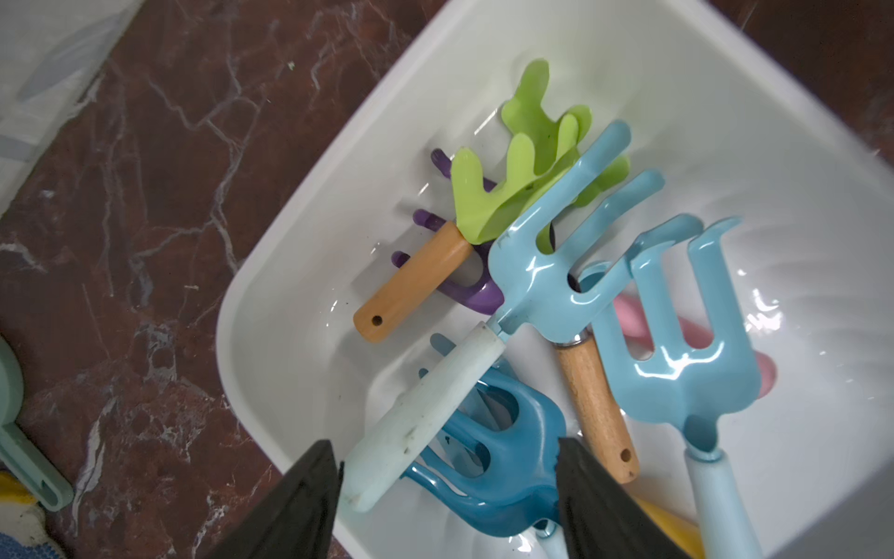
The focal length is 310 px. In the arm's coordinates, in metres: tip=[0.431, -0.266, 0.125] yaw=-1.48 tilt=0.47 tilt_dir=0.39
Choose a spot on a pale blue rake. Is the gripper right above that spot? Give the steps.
Pale blue rake: at (464, 370)
Spot straight below the gripper: (463, 385)
Offset right in the picture ≈ 0.001 m
Offset up in the picture ≈ 0.007 m
Picture right, in the arm's axes = (cos(yaw), sin(yaw)) = (cos(-1.48), sin(-1.48)) = (0.091, -0.996)
Picture up, in the arm's axes = (-sin(yaw), cos(yaw)) = (0.996, 0.091)
Move = offset right × picture right + offset up × picture up = 0.001 × (0.091, -0.996) + 0.007 × (0.996, 0.091) = (0.007, 0.000) m
Goal = tip + move = (0.431, -0.266) + (0.007, 0.000) = (0.438, -0.266) m
Distance to move = √(0.007² + 0.000²) = 0.007 m
Lined up (within 0.02 m)? 0.007 < 0.02, so yes
